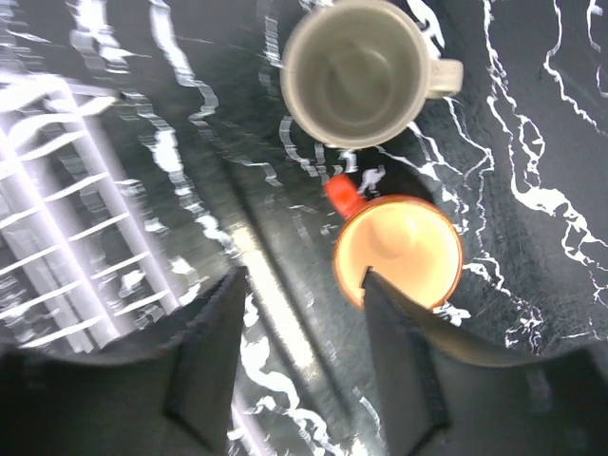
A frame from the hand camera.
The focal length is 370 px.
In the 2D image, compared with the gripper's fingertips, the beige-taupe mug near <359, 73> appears higher.
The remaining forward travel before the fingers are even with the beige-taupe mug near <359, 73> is 131 millimetres.
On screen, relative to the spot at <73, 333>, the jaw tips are higher.
